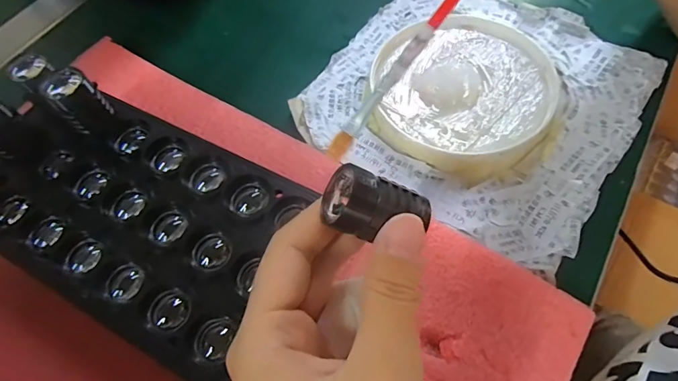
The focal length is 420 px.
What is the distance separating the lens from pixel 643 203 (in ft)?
2.199

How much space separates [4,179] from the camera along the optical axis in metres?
0.225

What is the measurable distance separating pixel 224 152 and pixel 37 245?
0.329ft

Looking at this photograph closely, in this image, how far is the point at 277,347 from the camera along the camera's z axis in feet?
0.436

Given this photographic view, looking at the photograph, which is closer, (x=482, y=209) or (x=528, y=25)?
(x=482, y=209)

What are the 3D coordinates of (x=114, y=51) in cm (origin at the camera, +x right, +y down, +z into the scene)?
(-17.0, -10.6, 31.6)

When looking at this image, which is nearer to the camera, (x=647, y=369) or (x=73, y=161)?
(x=73, y=161)

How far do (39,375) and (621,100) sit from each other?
37.7cm

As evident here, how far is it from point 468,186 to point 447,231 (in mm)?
39

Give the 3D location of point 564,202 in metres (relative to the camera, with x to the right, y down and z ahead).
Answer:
(0.133, 0.007, 0.245)

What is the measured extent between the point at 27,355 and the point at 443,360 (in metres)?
0.210

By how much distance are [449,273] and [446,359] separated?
0.043 meters

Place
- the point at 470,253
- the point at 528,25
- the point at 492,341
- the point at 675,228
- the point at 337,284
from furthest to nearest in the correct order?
the point at 675,228
the point at 528,25
the point at 470,253
the point at 492,341
the point at 337,284

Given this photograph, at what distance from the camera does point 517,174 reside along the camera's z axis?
0.844 ft

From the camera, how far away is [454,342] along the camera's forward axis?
0.205 metres

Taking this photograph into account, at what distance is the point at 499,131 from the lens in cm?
25.8

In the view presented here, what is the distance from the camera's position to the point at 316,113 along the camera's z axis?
28.6cm

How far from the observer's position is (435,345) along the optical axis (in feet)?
0.693

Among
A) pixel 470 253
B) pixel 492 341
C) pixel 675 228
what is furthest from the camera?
pixel 675 228

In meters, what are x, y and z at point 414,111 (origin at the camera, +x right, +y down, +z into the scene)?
(0.049, -0.051, 0.272)

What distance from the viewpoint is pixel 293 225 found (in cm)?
15.8
